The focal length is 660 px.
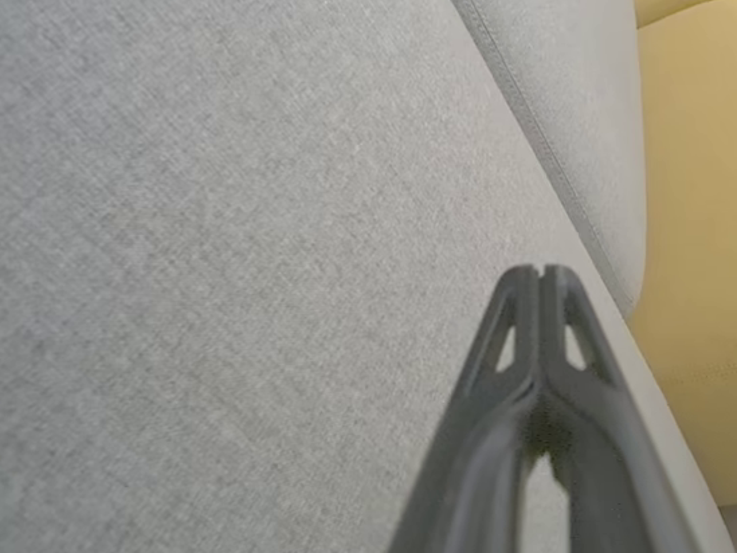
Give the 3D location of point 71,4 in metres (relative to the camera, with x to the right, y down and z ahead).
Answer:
(-0.071, -0.067, 0.176)

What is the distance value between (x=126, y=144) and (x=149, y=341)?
1.94 inches

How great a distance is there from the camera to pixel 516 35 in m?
0.578

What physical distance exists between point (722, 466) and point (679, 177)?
1.462 ft

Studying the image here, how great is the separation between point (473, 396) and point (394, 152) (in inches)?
8.05

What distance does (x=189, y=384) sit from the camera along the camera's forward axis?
178mm

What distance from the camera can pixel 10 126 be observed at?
159mm

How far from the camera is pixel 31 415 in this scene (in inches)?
5.95

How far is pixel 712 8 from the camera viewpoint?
1355 mm

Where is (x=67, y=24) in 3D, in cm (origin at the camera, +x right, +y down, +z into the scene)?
(-7.1, -6.1, 17.4)

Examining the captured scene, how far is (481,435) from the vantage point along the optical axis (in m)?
0.072

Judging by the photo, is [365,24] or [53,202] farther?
[365,24]

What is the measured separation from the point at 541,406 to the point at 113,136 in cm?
13.8

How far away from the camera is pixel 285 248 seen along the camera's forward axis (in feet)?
0.692

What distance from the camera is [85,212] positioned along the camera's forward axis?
0.167m

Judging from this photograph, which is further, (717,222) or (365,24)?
(717,222)

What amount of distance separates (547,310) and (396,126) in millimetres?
203

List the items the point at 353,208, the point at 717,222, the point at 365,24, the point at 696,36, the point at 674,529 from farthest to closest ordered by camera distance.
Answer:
the point at 696,36 → the point at 717,222 → the point at 365,24 → the point at 353,208 → the point at 674,529

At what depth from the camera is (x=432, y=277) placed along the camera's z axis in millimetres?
270

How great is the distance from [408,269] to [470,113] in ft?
0.441

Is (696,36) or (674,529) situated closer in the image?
(674,529)

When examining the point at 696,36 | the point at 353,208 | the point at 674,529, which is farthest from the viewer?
the point at 696,36

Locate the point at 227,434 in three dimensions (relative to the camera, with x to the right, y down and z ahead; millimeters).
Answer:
(-34, 39, 182)
